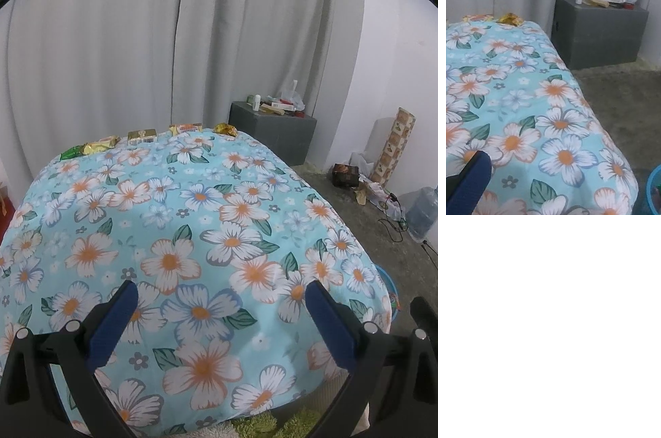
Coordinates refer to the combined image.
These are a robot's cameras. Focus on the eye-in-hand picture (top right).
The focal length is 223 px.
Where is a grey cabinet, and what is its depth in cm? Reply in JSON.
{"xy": [599, 32], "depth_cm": 130.8}
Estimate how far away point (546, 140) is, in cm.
26.0
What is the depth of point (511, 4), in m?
1.18
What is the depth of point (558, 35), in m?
1.40
